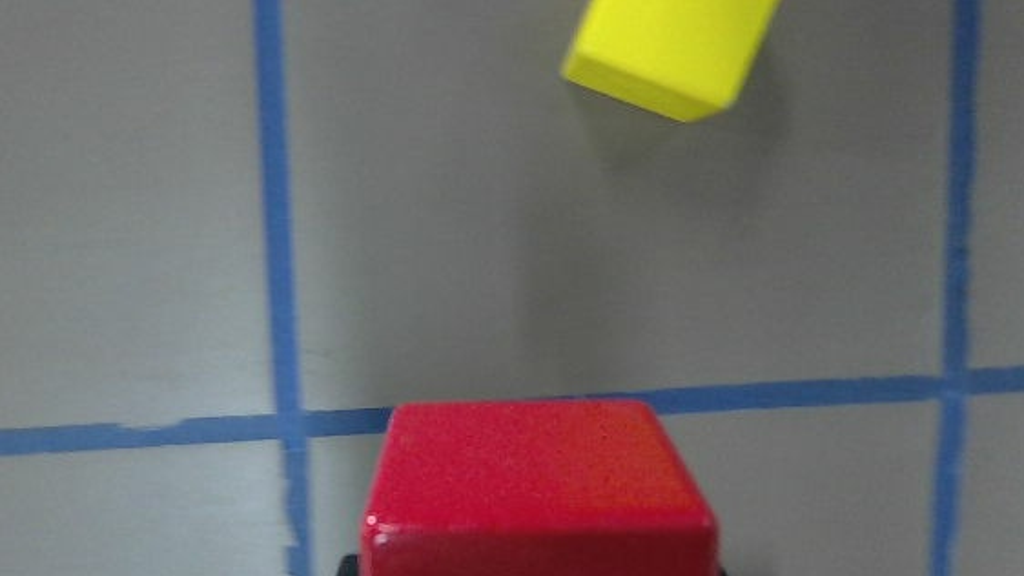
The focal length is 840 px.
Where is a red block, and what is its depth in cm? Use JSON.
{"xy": [538, 567], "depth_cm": 12.3}
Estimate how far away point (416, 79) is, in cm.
30.1
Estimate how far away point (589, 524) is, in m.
0.123
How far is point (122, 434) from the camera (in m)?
0.316
